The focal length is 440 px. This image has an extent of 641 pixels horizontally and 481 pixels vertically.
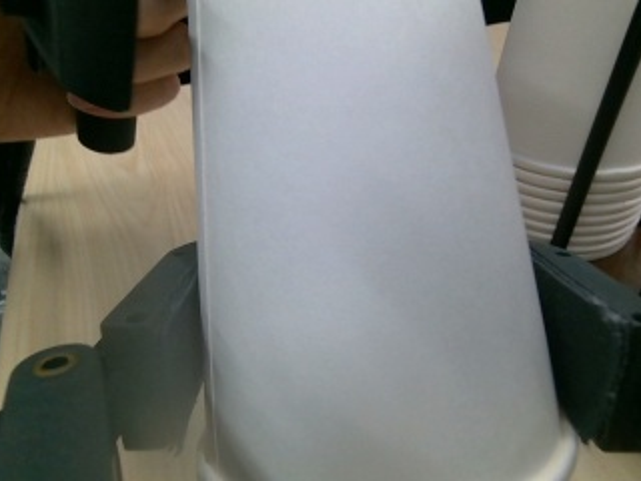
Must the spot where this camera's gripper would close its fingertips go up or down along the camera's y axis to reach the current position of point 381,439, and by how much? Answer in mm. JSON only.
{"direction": "down", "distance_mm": 17}

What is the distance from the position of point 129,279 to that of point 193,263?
161 mm

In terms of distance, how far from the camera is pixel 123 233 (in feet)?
0.811

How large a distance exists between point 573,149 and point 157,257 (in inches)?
7.72

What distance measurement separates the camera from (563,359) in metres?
0.066

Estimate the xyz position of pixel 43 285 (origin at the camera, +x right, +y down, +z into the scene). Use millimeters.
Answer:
(-137, 22, 217)

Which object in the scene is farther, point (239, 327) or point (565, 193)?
point (565, 193)

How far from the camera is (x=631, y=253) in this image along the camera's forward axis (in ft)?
0.617

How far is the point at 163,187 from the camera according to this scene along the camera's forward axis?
28.4 centimetres

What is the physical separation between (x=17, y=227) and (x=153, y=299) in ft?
0.838

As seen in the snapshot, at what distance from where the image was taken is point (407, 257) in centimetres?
5.3

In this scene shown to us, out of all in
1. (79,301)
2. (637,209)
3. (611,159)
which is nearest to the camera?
(611,159)

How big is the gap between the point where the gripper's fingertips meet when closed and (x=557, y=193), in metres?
0.101

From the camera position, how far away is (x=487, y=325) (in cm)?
5.6

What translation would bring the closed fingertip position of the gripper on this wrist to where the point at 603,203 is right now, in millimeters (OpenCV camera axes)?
(99, -21, 54)

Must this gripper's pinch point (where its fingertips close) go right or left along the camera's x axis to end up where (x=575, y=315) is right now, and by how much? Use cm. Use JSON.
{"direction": "right", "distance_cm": 2.7}

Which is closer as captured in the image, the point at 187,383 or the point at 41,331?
the point at 187,383

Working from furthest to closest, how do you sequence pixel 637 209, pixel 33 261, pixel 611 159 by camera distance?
pixel 33 261 → pixel 637 209 → pixel 611 159

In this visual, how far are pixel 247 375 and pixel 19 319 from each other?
7.59 inches

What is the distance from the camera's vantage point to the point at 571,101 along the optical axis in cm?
15.0

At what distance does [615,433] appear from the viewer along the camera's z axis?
0.060 m

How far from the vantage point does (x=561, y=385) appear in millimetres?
66

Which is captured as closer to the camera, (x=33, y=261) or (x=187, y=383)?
(x=187, y=383)

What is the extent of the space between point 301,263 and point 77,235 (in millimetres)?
237

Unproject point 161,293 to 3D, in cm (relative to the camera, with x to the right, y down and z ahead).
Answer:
(-2.3, 0.8, 6.4)

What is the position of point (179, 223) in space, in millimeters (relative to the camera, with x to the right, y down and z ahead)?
(-81, -10, 250)

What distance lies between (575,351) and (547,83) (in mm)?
124
